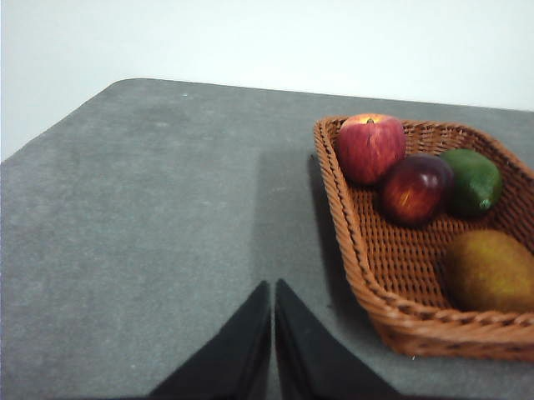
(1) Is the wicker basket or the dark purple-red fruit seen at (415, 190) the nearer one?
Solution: wicker basket
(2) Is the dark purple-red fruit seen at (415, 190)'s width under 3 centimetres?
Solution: No.
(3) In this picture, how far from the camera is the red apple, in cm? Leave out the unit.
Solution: 36.1
